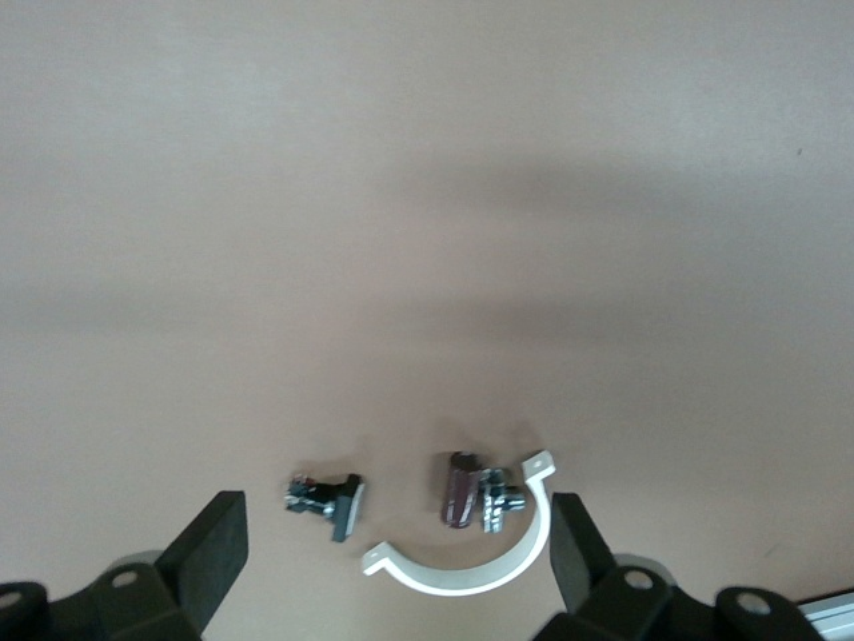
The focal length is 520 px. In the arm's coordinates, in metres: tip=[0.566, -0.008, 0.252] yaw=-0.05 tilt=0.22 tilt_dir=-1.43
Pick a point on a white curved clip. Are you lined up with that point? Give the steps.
White curved clip: pixel (462, 581)
Where the gripper would land: (403, 307)
Error right in the picture ≈ 0.047 m
Error up in the picture ≈ -0.270 m
Picture right, in the arm's axes = (cos(yaw), sin(yaw)) = (cos(-0.05), sin(-0.05)) = (0.999, -0.050)
Picture up, in the arm's axes = (-sin(yaw), cos(yaw)) = (0.050, 0.999)
Move = error right × picture right + error up × picture up = 0.047 × (0.999, -0.050) + (-0.270) × (0.050, 0.999) = (0.033, -0.272) m
New position = tip + move = (0.566, -0.008) + (0.033, -0.272) = (0.599, -0.280) m
Distance to move = √(0.033² + (-0.272)²) = 0.274 m
Lined up (within 0.02 m)? 0.274 ≥ 0.02, so no
